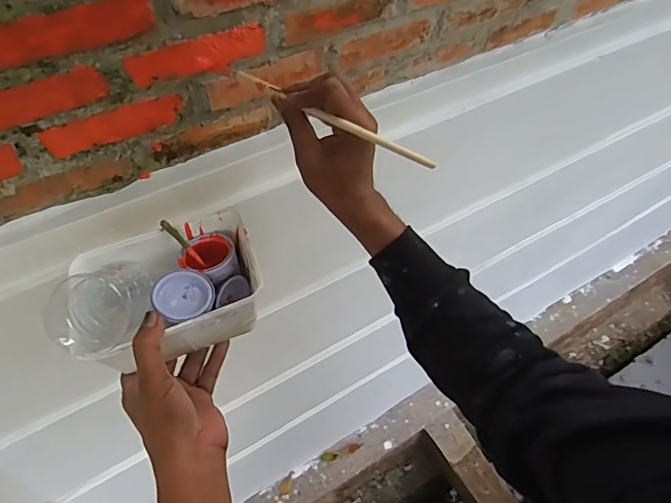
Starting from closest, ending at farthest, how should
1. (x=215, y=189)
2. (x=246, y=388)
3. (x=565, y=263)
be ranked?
(x=215, y=189) < (x=246, y=388) < (x=565, y=263)

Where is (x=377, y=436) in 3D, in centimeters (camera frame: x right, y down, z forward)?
(14.0, 61.8, 168.0)

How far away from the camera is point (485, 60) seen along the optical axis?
771mm

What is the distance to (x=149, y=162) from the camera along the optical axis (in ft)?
1.91

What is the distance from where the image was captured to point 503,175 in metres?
2.12

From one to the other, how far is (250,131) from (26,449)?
2.453 ft

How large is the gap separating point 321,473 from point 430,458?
15.28 inches

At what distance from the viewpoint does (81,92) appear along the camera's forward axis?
478 mm

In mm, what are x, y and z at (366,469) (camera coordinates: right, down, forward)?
(102, 729, 1691)

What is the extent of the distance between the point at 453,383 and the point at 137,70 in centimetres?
44.3

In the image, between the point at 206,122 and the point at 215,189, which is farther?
the point at 215,189

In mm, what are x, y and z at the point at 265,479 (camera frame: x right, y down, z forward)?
(-221, 711, 1565)

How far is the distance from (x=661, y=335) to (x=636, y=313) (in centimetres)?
17.7

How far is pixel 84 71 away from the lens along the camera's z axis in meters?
0.47

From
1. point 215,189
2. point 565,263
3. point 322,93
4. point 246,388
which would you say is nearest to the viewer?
point 322,93

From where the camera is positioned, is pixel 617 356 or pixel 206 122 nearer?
pixel 206 122

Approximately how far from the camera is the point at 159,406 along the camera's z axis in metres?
0.40

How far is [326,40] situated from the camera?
23.24 inches

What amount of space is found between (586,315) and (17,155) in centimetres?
199.1

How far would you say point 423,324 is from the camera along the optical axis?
46.8 cm

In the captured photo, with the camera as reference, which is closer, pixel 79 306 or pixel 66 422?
pixel 79 306

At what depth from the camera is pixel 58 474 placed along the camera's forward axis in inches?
37.62

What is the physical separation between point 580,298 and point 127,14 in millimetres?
1951
